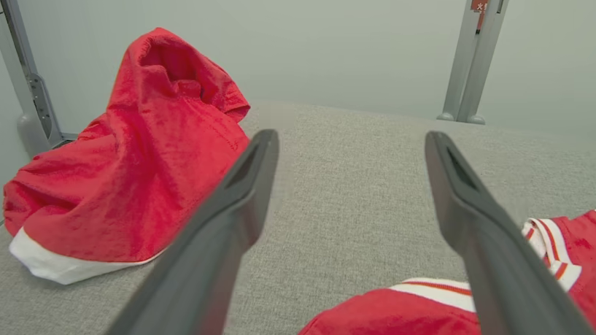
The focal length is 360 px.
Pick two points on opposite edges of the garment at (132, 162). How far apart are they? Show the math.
Actual span ≈ 20.0 cm
Endpoints: (34, 274), (218, 66)
Span in the image = √((218 - 34)² + (274 - 66)²) = 278 px
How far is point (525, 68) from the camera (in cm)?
72.6
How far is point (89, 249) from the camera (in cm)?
22.1
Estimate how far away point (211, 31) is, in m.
0.751
